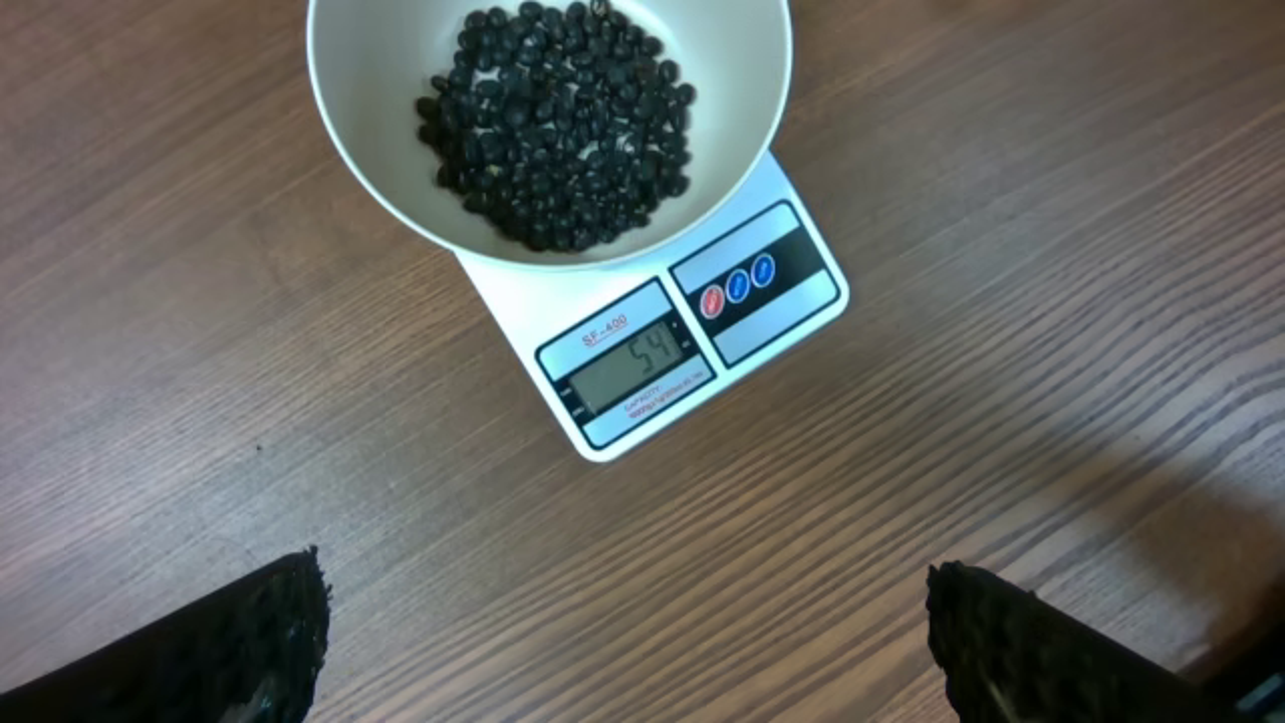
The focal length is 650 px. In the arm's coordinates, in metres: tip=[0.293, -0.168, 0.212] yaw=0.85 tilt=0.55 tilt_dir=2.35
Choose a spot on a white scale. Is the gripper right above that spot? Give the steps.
White scale: pixel (639, 334)
Spot straight below the gripper: (620, 473)
Gap right in the picture ≈ 0.008 m
Gap up in the picture ≈ 0.065 m
Picture right, in the arm's axes = (cos(yaw), sin(yaw)) = (cos(0.85), sin(0.85)) = (0.660, 0.751)
Picture up, in the arm's axes = (-sin(yaw), cos(yaw)) = (-0.751, 0.660)
Move = gap right · picture right + gap up · picture up = 0.008 · (0.660, 0.751) + 0.065 · (-0.751, 0.660) = (-0.044, 0.049) m
New position = tip + move = (0.293, -0.168) + (-0.044, 0.049) = (0.249, -0.119) m
Length of the move = √((-0.044)² + 0.049²) = 0.066 m
Lined up (within 0.02 m)? 0.066 ≥ 0.02, so no
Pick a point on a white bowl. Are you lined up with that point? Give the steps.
White bowl: pixel (382, 41)
Spot straight below the gripper: (620, 473)
Gap right in the picture ≈ -0.097 m
Gap up in the picture ≈ 0.173 m
Picture right, in the arm's axes = (cos(yaw), sin(yaw)) = (cos(0.85), sin(0.85)) = (0.660, 0.751)
Picture up, in the arm's axes = (-sin(yaw), cos(yaw)) = (-0.751, 0.660)
Move = gap right · picture right + gap up · picture up = -0.097 · (0.660, 0.751) + 0.173 · (-0.751, 0.660) = (-0.194, 0.041) m
New position = tip + move = (0.293, -0.168) + (-0.194, 0.041) = (0.099, -0.127) m
Length of the move = √((-0.194)² + 0.041²) = 0.198 m
Lined up (within 0.02 m)? 0.198 ≥ 0.02, so no
